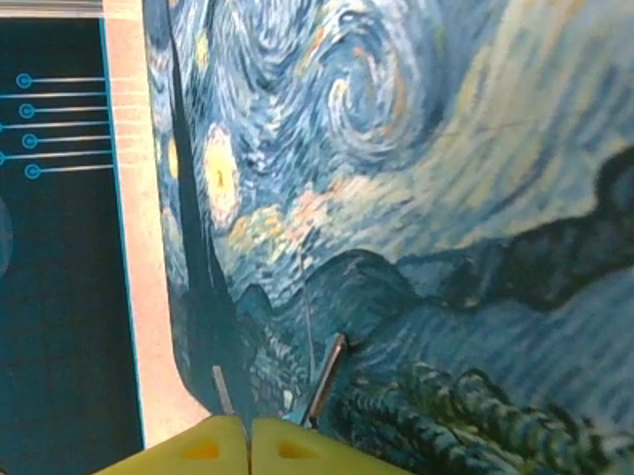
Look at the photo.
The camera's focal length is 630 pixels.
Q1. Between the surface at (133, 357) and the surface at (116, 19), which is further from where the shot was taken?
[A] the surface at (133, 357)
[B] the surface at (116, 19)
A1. [A]

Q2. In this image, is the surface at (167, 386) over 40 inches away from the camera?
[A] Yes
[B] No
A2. [B]

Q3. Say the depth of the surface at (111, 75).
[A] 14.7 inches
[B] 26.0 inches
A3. [B]

